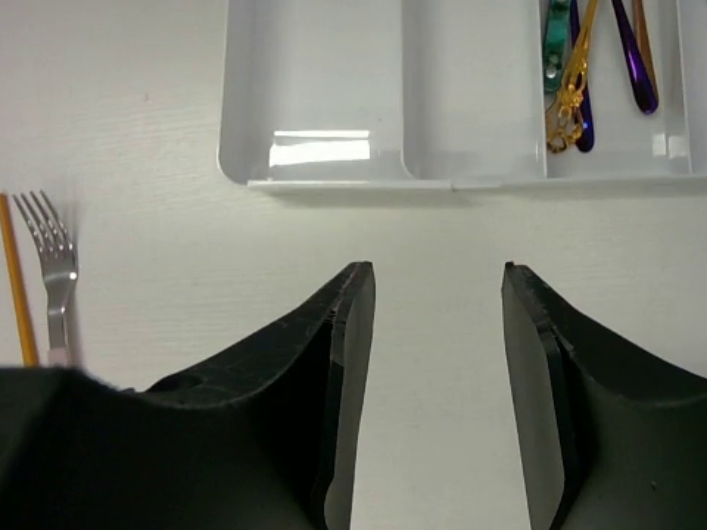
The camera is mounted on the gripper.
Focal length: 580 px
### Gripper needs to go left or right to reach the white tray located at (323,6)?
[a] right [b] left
b

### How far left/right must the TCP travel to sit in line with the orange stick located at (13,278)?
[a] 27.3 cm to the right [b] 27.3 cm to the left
b

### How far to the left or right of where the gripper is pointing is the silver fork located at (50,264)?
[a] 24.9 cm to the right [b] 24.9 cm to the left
b

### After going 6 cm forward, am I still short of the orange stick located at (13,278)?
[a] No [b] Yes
b

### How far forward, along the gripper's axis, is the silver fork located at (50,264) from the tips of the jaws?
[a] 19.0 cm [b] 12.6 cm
b

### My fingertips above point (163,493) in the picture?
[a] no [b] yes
b

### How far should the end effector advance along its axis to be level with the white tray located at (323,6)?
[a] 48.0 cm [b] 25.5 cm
b

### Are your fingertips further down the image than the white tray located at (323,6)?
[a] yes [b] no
a

